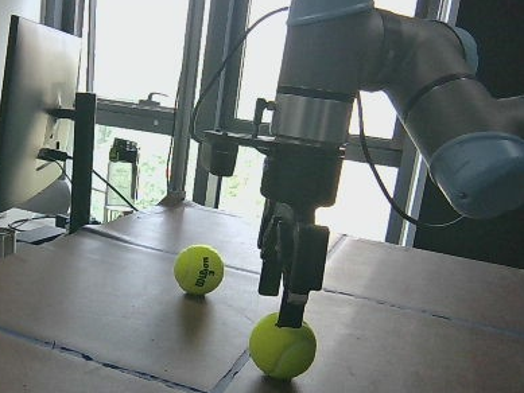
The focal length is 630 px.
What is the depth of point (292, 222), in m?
0.569
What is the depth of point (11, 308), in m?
0.735
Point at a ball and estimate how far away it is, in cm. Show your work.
Pixel: (283, 351)
Opposite edges: (251, 337), (312, 358)
Apparent span = √((312 - 251)² + (358 - 337)²) = 65 px
True span ≈ 6.3 cm
Depth = focal length · true span / apparent span = 630 · 6.3 / 65 = 61.1 cm
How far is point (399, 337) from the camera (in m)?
0.781
